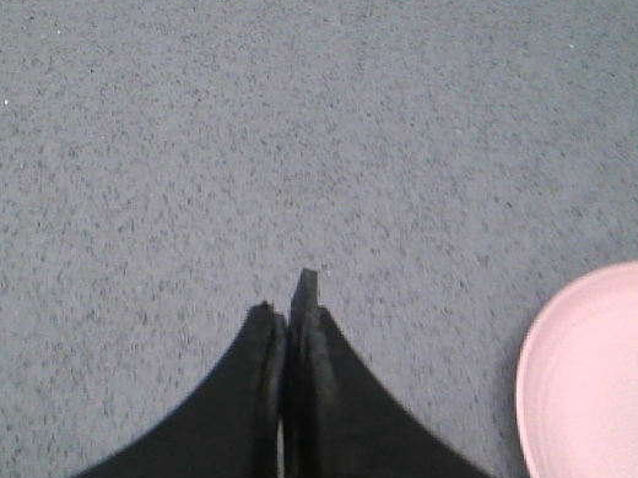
**Question:** How far away from the viewer does the surface at [345, 311] sit?
**Answer:** 0.336 metres

**Question:** How far away from the viewer does the surface at [34, 188] sit?
**Answer:** 0.373 metres

**Question:** How far away from the viewer does the surface at [53, 227] sit?
**Answer:** 0.356 metres

